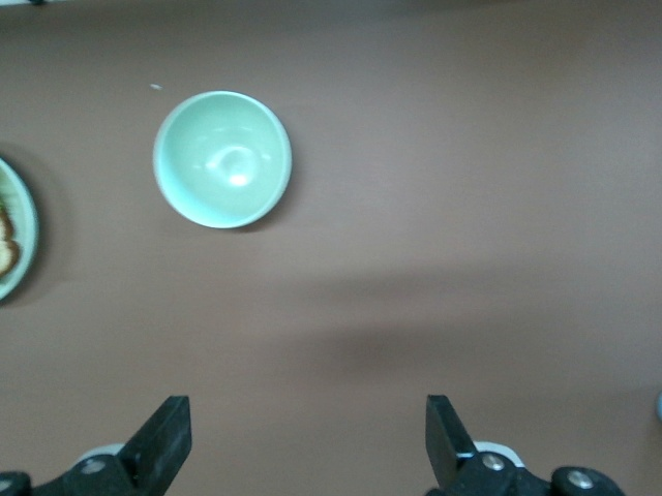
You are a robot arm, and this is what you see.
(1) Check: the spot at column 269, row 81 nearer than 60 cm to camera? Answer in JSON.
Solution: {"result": true}
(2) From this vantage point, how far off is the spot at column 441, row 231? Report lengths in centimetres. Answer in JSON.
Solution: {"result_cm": 44}
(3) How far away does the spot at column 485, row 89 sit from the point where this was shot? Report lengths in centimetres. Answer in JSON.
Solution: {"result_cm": 43}
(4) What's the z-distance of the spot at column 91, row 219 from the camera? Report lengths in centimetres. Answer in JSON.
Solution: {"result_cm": 47}
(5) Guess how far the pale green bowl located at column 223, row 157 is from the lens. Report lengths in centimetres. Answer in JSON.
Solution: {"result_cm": 44}
